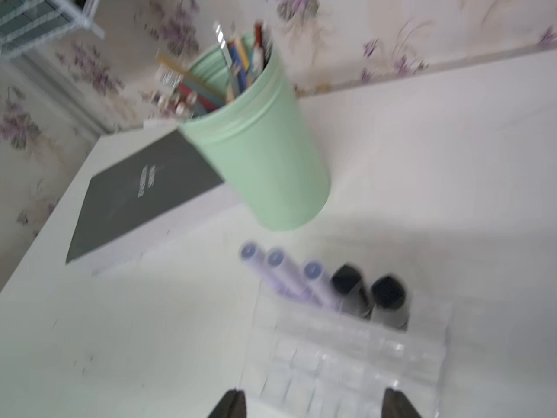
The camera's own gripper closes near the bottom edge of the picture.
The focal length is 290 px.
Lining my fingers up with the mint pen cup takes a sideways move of 0.049 m left.
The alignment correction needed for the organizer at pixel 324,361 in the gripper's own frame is 0.013 m right and 0.119 m down.
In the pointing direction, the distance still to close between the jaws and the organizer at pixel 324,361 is 0.126 m.
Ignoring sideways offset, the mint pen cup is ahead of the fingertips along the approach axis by 0.188 m.
